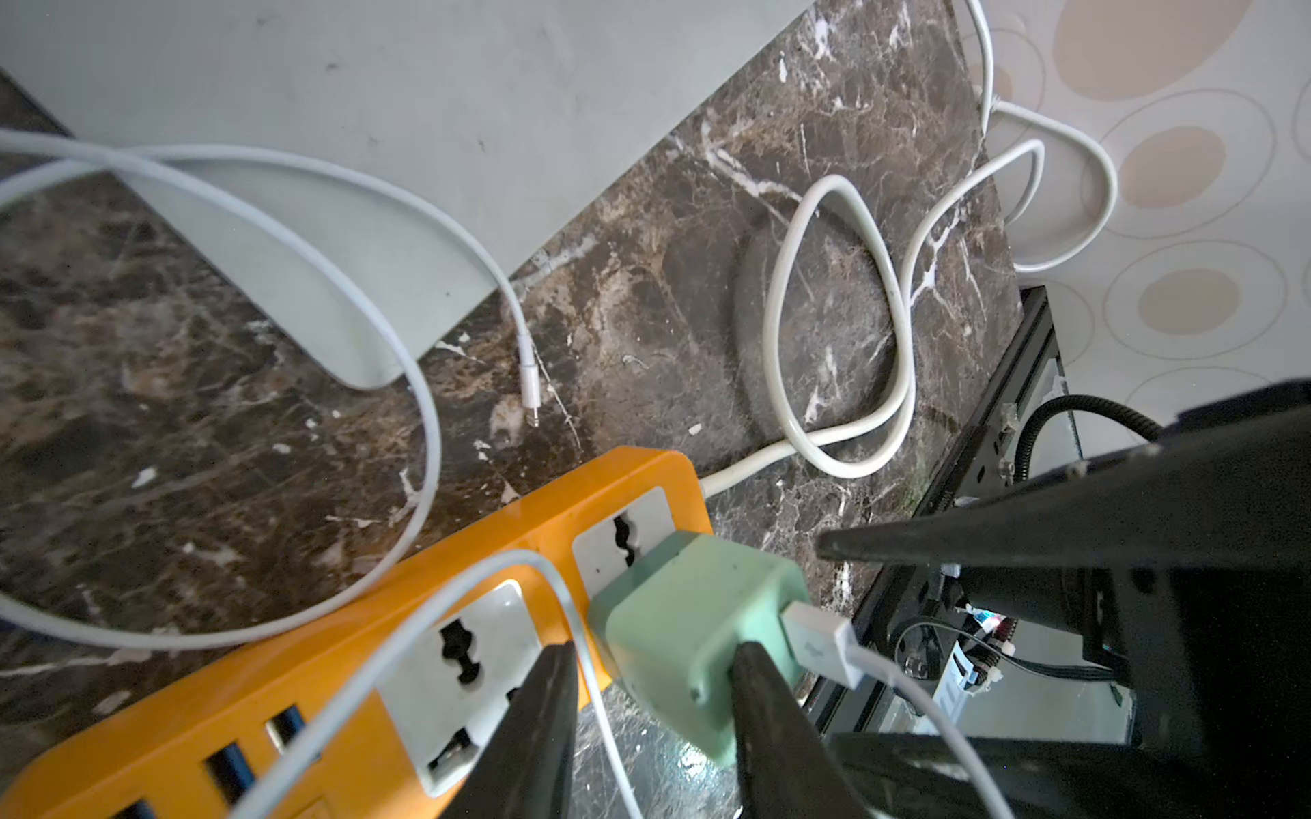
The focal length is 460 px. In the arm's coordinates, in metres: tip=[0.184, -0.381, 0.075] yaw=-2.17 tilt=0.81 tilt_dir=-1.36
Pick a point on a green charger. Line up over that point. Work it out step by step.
Green charger: pixel (689, 624)
Going straight down, the gripper lands at: (649, 667)
Offset right in the picture ≈ 0.010 m
Offset up in the picture ≈ 0.006 m
Picture right, in the arm's axes = (cos(yaw), sin(yaw)) = (cos(-2.17), sin(-2.17)) = (-0.564, -0.826)
Picture up, in the arm's axes = (-sin(yaw), cos(yaw)) = (0.826, -0.564)
Move = offset right × picture right + offset up × picture up = 0.010 × (-0.564, -0.826) + 0.006 × (0.826, -0.564) = (-0.001, -0.012) m
New position = tip + move = (0.184, -0.381) + (-0.001, -0.012) = (0.183, -0.393) m
Distance to move = √((-0.001)² + (-0.012)²) = 0.012 m
Lined up already (within 0.02 m)? 0.012 < 0.02, so yes
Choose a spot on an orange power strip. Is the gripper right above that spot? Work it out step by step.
Orange power strip: pixel (214, 701)
Going straight down, the gripper lands at: (649, 667)
Offset right in the picture ≈ -0.072 m
Offset up in the picture ≈ -0.002 m
Picture right, in the arm's axes = (cos(yaw), sin(yaw)) = (cos(-2.17), sin(-2.17)) = (-0.564, -0.826)
Picture up, in the arm's axes = (-sin(yaw), cos(yaw)) = (0.826, -0.564)
Move = offset right × picture right + offset up × picture up = -0.072 × (-0.564, -0.826) + (-0.002) × (0.826, -0.564) = (0.039, 0.061) m
New position = tip + move = (0.184, -0.381) + (0.039, 0.061) = (0.223, -0.320) m
Distance to move = √(0.039² + 0.061²) = 0.072 m
Lined up (within 0.02 m)? 0.072 ≥ 0.02, so no
